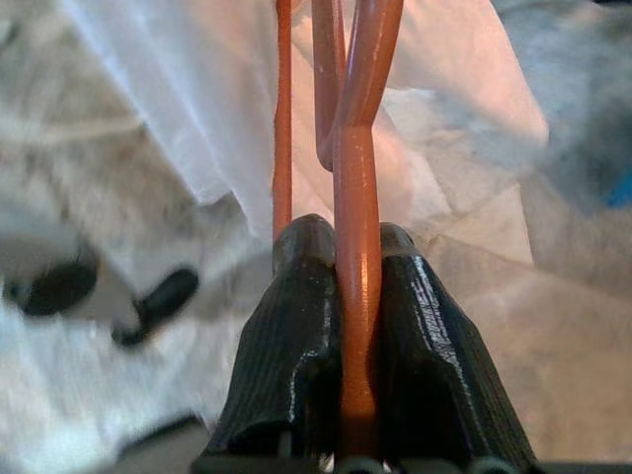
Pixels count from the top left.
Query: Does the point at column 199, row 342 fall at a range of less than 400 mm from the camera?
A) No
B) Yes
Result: A
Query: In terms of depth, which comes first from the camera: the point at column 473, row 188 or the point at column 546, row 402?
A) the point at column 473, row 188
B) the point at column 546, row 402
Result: B
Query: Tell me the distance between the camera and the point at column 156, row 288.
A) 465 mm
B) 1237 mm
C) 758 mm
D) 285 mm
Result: C
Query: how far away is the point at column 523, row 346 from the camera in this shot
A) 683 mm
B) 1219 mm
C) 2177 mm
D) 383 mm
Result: A
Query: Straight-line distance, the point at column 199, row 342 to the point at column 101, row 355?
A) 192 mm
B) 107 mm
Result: A
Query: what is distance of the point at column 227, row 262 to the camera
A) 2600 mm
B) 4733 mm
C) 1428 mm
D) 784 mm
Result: D
